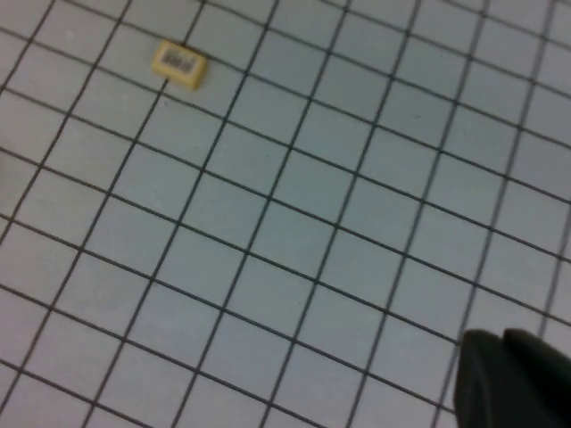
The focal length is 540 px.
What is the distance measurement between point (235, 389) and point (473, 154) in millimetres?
240

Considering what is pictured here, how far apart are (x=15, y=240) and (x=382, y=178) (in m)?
0.255

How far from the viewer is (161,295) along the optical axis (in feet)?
1.186

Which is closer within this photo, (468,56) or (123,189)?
(123,189)

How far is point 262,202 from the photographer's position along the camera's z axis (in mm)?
381

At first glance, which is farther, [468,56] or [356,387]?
[468,56]

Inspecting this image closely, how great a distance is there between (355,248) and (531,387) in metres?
0.289

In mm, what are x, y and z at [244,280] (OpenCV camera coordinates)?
(-27, 37, 367)

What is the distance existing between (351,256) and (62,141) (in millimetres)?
217

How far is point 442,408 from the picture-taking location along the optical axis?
360mm

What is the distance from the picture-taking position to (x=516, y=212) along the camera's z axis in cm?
39.5

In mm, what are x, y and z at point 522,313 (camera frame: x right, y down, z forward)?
(165, 61, 377)

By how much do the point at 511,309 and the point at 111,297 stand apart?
0.272 meters

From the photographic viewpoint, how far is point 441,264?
1.250ft

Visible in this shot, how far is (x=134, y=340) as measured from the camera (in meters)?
0.354

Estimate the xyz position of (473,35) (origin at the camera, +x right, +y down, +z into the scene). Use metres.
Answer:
(0.149, -0.150, 0.429)

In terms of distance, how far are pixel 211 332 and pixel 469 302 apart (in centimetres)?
17.8

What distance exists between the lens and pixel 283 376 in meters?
0.356

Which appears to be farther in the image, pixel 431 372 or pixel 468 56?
pixel 468 56

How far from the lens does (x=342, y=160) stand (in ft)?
1.292

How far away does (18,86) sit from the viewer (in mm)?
385
